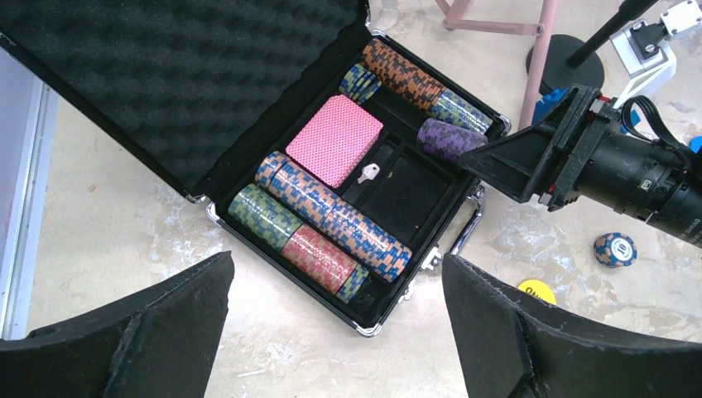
Question: I want to know how far the point at [108, 23] is from the camera. Use centimetres. Reply in plain English.
Answer: The point at [108, 23] is at a depth of 22.7 centimetres.

Question: Camera distance of the point at [420, 93]? Use centimetres. Reply in plain English.
Answer: The camera is separated from the point at [420, 93] by 40.9 centimetres.

Question: Camera-to-point at [382, 362] range? Use centimetres. Reply in plain English.
Answer: The point at [382, 362] appears at a camera distance of 36.5 centimetres.

